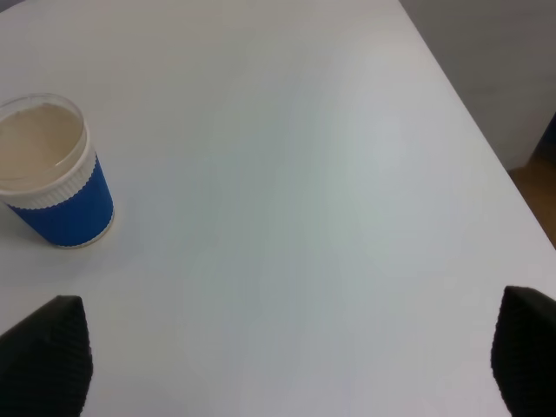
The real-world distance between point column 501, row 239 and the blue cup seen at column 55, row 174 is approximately 323 mm.
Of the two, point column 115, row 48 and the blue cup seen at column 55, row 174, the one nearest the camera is the blue cup seen at column 55, row 174.
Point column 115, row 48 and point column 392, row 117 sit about 298 mm from each other.
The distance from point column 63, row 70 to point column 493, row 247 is 439 mm.
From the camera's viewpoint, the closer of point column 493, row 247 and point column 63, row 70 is point column 493, row 247.
